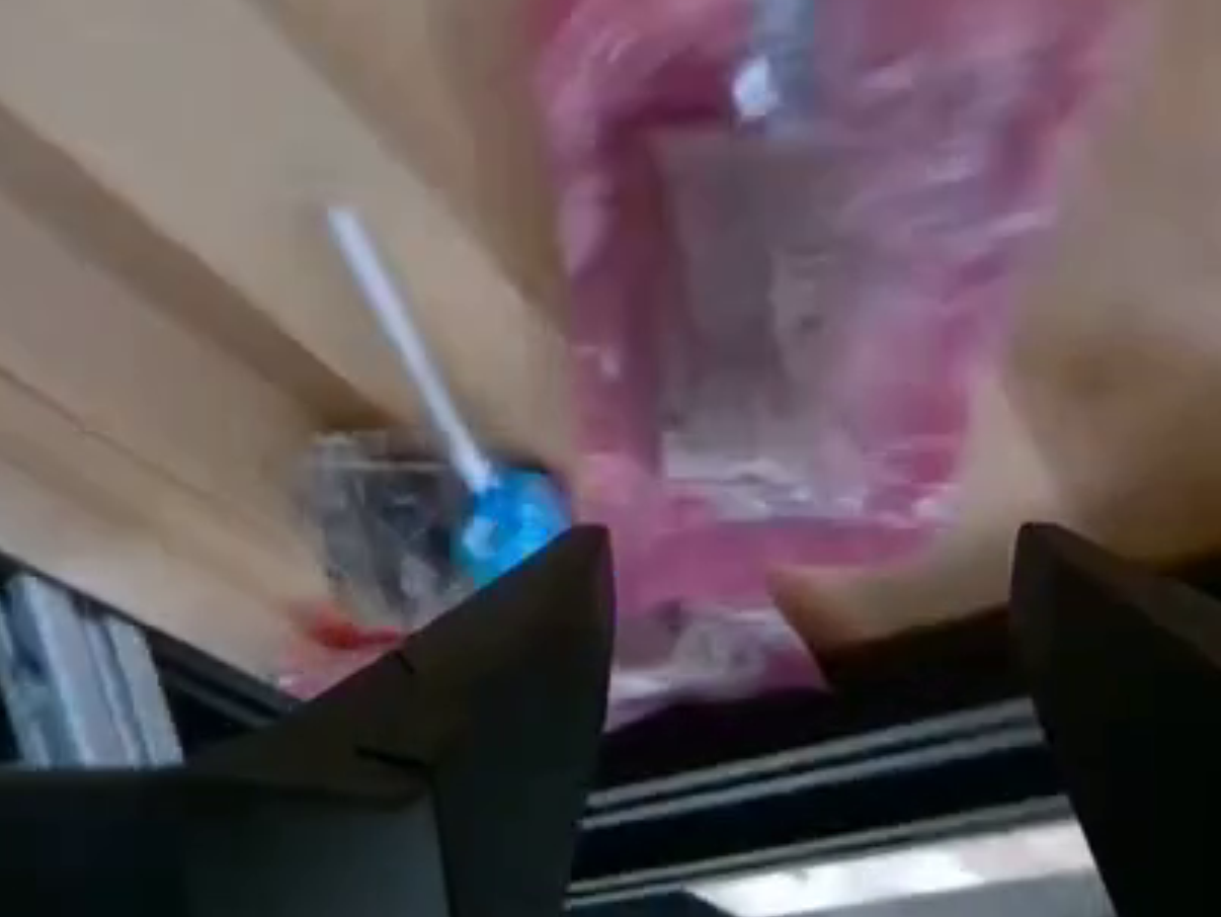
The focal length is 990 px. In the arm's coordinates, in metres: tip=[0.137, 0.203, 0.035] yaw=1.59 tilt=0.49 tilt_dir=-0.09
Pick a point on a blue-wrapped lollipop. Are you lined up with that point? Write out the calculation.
Blue-wrapped lollipop: at (505, 517)
Where the gripper would land: (832, 287)
Offset right in the picture ≈ -0.052 m
Offset up in the picture ≈ -0.047 m
Picture right, in the arm's axes = (cos(yaw), sin(yaw)) = (cos(1.59), sin(1.59)) = (-0.019, 1.000)
Picture up, in the arm's axes = (-sin(yaw), cos(yaw)) = (-1.000, -0.019)
Move = offset right × picture right + offset up × picture up = -0.052 × (-0.019, 1.000) + (-0.047) × (-1.000, -0.019) = (0.048, -0.051) m
Target = tip + move = (0.137, 0.203) + (0.048, -0.051) = (0.185, 0.152) m
Length of the move = √(0.048² + (-0.051)²) = 0.070 m
Lined up (within 0.02 m)? 0.070 ≥ 0.02, so no
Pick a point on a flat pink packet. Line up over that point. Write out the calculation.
Flat pink packet: at (791, 305)
Where the gripper would land: (832, 287)
Offset right in the picture ≈ -0.005 m
Offset up in the picture ≈ -0.003 m
Picture right, in the arm's axes = (cos(yaw), sin(yaw)) = (cos(1.59), sin(1.59)) = (-0.019, 1.000)
Picture up, in the arm's axes = (-sin(yaw), cos(yaw)) = (-1.000, -0.019)
Move = offset right × picture right + offset up × picture up = -0.005 × (-0.019, 1.000) + (-0.003) × (-1.000, -0.019) = (0.003, -0.005) m
Target = tip + move = (0.137, 0.203) + (0.003, -0.005) = (0.140, 0.198) m
Length of the move = √(0.003² + (-0.005)²) = 0.006 m
Lined up before the move (within 0.02 m)? 0.006 < 0.02, so yes
